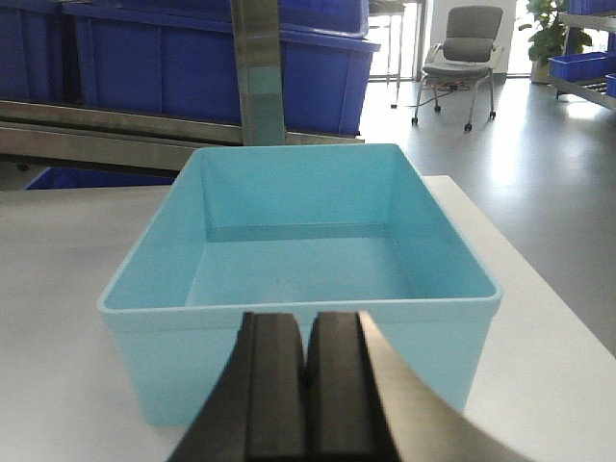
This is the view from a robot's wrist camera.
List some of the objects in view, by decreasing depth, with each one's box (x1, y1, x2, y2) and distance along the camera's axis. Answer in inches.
dark blue storage bin: [64, 3, 379, 136]; 29.4 in
dark blue storage bin: [0, 0, 64, 102]; 28.1 in
metal shelving rack: [0, 0, 363, 172]; 28.1 in
light blue plastic bin: [99, 144, 502, 425]; 22.8 in

